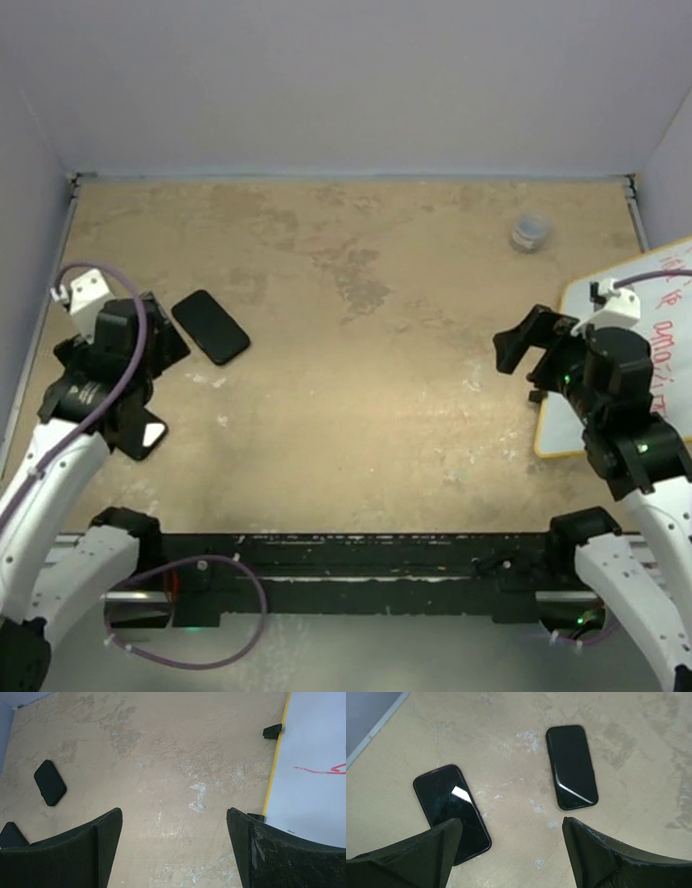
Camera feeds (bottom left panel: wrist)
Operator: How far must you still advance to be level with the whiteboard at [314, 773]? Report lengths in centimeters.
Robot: It's 6.9 centimeters.
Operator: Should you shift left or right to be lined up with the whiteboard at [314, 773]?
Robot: Going by the photo, right.
